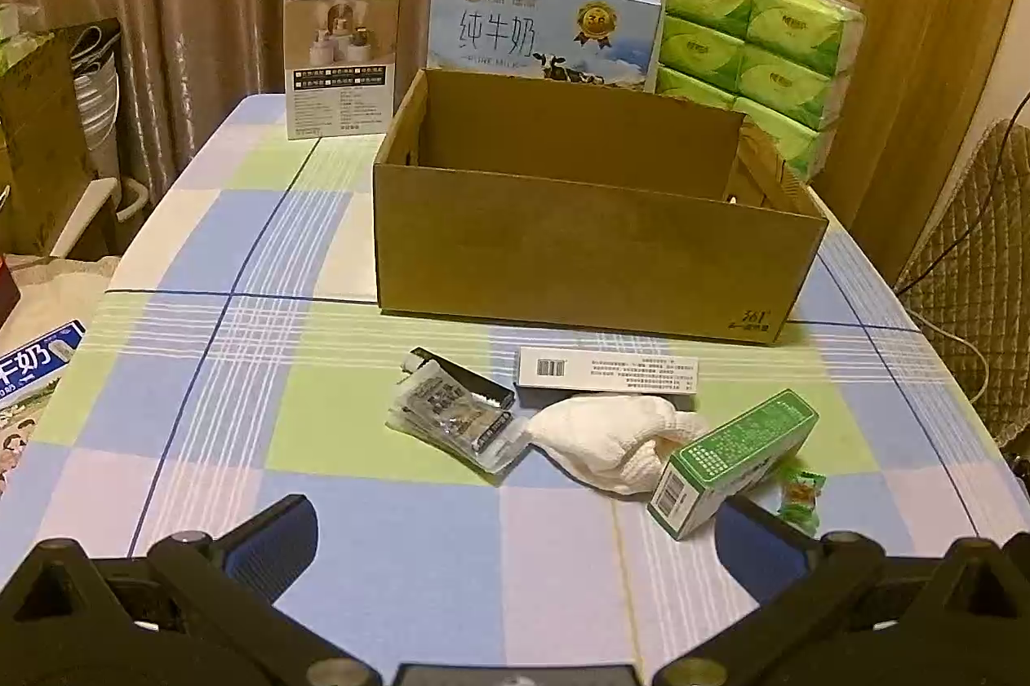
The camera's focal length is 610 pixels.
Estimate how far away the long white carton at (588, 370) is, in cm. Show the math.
Physical size ≈ 12.5 cm
Opposite edges: (517, 366), (697, 377)
Size in pixels = √((697 − 517)² + (377 − 366)²) = 180 px
Distance from the camera = focal length × physical size / size in pixels = 610 × 12.5 / 180 = 42.4 cm
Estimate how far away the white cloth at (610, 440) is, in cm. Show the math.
Physical size ≈ 6.0 cm
Opposite edges: (590, 484), (631, 396)
Size in pixels = √((631 − 590)² + (484 − 396)²) = 97 px
Distance from the camera = focal length × physical size / size in pixels = 610 × 6.0 / 97 = 37.7 cm
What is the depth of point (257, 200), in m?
0.574
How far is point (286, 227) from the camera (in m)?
0.547
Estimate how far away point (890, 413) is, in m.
0.455
